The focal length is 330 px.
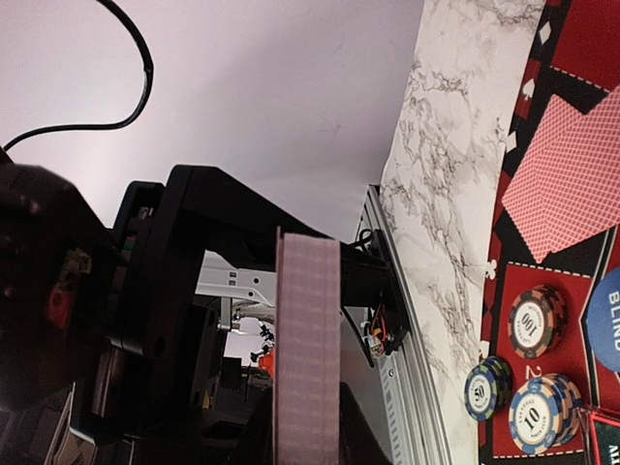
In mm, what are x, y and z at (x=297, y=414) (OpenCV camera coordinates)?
(-1, 39, 64)

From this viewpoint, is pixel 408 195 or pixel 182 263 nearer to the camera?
pixel 182 263

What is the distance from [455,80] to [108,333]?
351 millimetres

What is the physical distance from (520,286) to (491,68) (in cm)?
17.9

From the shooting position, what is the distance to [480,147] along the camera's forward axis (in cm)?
25.0

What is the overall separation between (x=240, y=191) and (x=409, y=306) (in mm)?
315

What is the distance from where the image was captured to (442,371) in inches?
10.64

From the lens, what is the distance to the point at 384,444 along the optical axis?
0.37m

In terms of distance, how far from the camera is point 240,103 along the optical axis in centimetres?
52.7

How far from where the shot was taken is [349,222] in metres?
0.69

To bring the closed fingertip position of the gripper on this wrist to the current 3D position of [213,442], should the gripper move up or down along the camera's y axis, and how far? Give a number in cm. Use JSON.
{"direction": "down", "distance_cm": 1.8}

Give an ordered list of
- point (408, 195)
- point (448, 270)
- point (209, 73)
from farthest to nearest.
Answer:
point (209, 73) > point (408, 195) > point (448, 270)

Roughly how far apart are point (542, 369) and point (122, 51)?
65.0cm

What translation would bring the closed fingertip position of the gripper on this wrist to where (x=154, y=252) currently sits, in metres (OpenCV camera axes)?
(-0.050, -0.044, 0.010)

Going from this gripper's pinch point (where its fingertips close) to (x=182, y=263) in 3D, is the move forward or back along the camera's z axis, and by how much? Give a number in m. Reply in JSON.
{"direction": "forward", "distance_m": 0.023}

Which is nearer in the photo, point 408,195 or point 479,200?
point 479,200

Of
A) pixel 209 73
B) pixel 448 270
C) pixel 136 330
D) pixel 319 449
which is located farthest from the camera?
pixel 209 73

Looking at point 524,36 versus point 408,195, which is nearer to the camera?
point 524,36

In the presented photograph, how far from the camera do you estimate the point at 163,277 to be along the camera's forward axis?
10.3cm

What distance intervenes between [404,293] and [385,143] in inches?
11.47

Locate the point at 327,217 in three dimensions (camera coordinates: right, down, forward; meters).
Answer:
(0.054, -0.026, 0.688)

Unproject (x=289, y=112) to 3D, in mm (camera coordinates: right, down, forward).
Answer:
(-22, -197, 540)

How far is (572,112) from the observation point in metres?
0.14

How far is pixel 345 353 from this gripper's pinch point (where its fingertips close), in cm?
59.7

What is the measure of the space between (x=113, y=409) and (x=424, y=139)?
393 mm

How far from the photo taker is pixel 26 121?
1.693ft

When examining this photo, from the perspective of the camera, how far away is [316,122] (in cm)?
55.0
